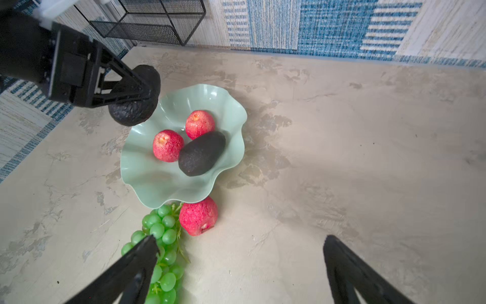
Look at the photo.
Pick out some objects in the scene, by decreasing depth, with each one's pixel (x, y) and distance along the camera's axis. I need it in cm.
- red apple: [199, 122]; 31.3 cm
- red apple: [167, 144]; 30.6 cm
- light green bowl: [155, 182]; 29.1 cm
- green grape bunch: [163, 223]; 24.3 cm
- red apple: [196, 218]; 23.7 cm

